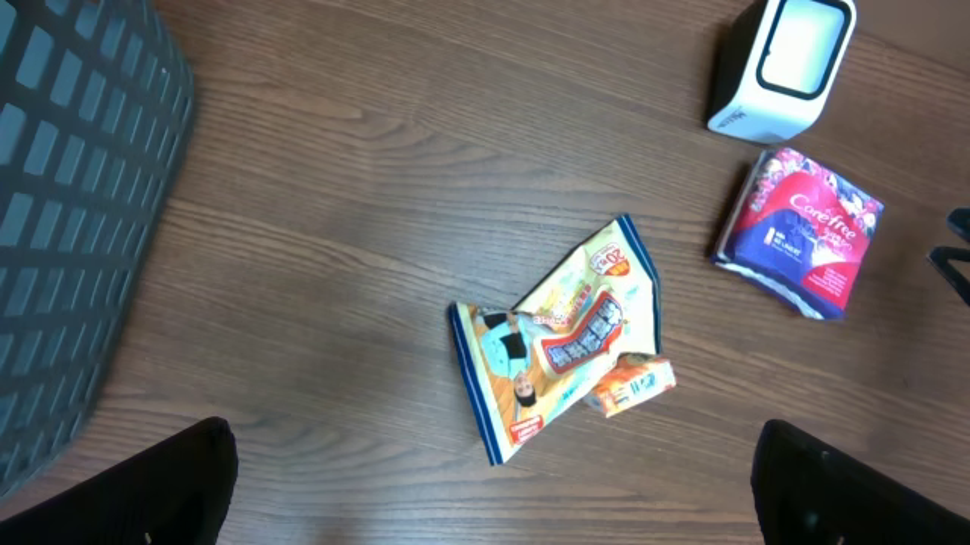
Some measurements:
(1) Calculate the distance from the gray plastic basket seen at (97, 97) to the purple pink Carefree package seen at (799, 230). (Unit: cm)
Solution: 54.6 cm.
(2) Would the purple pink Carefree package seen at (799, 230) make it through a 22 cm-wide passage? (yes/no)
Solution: Yes.
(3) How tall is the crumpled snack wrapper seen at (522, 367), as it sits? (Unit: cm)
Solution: 7.4 cm.
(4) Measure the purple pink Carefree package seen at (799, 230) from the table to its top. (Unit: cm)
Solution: 6.1 cm.
